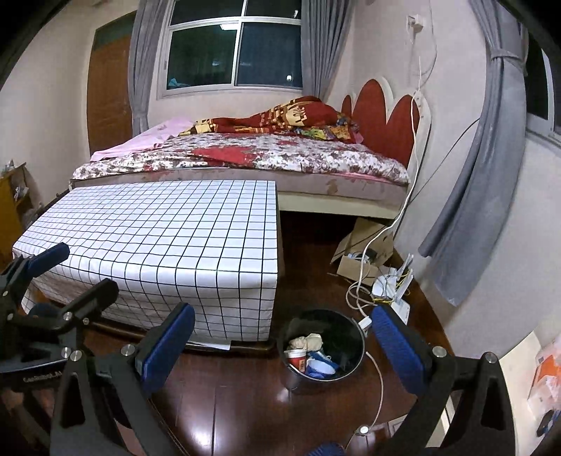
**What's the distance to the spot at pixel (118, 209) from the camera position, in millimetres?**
About 595 millimetres

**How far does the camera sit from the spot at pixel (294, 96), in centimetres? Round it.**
About 191 centimetres

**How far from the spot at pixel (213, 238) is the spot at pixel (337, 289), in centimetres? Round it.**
About 69 centimetres

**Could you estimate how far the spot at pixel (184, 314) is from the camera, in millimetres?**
About 97 millimetres

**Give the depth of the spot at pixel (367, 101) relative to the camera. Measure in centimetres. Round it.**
About 132 centimetres

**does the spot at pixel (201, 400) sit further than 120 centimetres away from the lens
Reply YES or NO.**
NO

